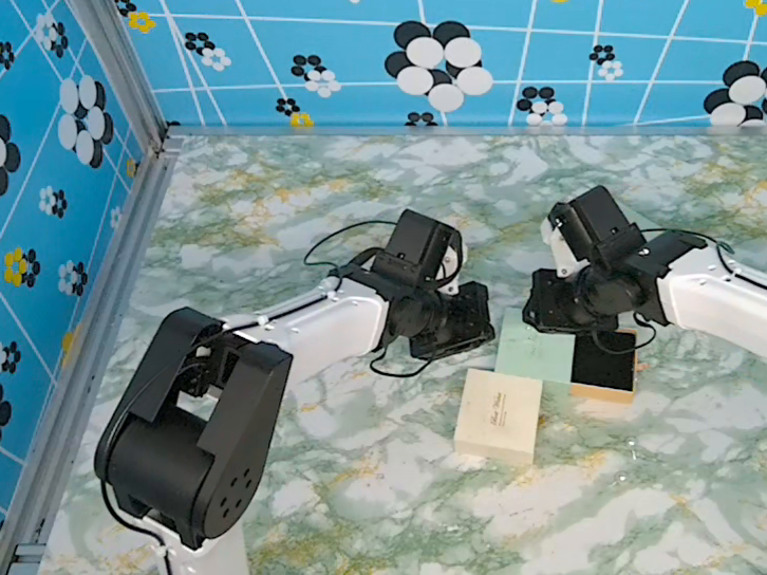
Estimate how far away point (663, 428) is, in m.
0.922
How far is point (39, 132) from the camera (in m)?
0.989
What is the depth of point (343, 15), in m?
1.097
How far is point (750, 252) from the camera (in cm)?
108.7
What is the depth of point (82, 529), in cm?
85.4
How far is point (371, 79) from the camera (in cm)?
120.1
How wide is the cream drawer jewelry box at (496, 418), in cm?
9.3
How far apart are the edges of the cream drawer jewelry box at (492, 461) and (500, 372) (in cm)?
10.1
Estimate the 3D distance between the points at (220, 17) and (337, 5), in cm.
16.8
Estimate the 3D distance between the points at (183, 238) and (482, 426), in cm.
51.1
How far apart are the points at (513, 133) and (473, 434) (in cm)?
52.9
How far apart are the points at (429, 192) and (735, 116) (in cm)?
50.8
